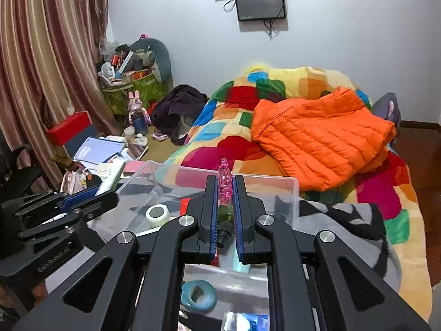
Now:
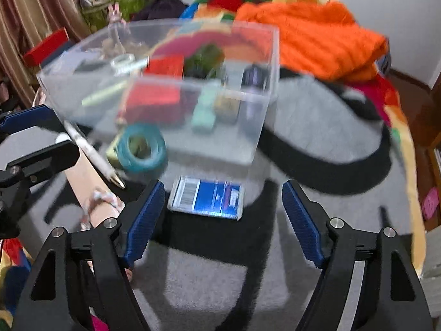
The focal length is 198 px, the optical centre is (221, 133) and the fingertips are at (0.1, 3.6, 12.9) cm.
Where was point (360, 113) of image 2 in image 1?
[366, 236]
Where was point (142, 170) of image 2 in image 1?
[199, 309]
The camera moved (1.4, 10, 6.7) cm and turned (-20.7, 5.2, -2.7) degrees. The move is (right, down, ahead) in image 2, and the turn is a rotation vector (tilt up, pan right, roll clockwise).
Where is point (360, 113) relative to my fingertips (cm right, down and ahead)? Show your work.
Same point in image 1: (366, 236)
Lens distortion: too large to triangulate
Depth ≈ 19.8 cm
Right of the camera ≈ 17.1 cm
Down from the camera ≈ -2.5 cm
Offset = (right, down, depth) - fingertips = (17.1, -2.5, 19.8) - (0.1, 3.6, 12.9) = (17.0, -6.1, 6.9) cm
Between the fingers? no
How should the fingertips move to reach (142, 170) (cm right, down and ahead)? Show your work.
Same point in image 1: (199, 309)
Lens distortion: large, but it mostly cancels out here
Without the rotation = (199, 309) rotated by (20.7, -5.2, 2.7) degrees = (181, 209)
Parallax in x = 181 - 142 = 39 px
Pixels from centre = 181 - 221 = -40 px
Depth = (focal length · move right - pixels from centre · move ahead) / parallax = (198 · 1.4 - (-40) · 6.7) / 39 = (277.2 - (-268)) / 39 = 545.2 / 39 = 14.0 cm
Right of the camera ≈ -6.0 cm
Down from the camera ≈ 2.8 cm
Offset = (right, down, depth) - fingertips = (-6.0, 2.8, 14.0) - (0.1, 3.6, 12.9) = (-6.1, -0.8, 1.1) cm
Between the fingers? no
